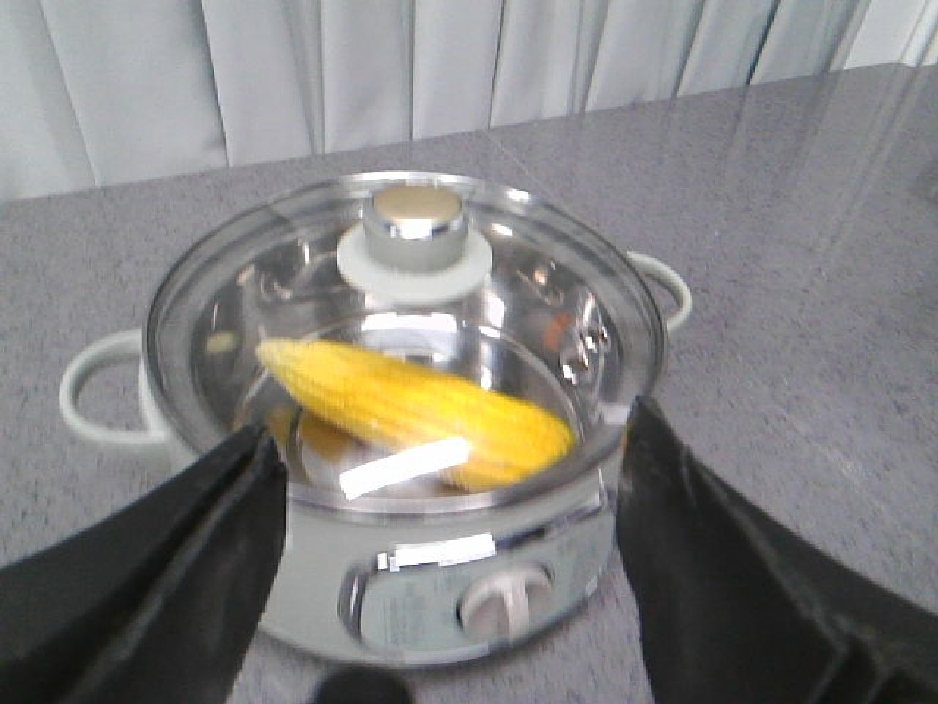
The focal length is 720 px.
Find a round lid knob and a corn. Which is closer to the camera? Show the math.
Round lid knob: pixel (415, 223), depth ≈ 29.6 cm
Corn: pixel (389, 402), depth ≈ 36.0 cm
Compare the depths: 29.6 < 36.0
Closer: round lid knob
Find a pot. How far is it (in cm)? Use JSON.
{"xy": [458, 275], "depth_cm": 31.5}
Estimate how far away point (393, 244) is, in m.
0.299
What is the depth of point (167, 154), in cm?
66.4
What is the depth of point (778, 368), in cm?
52.5
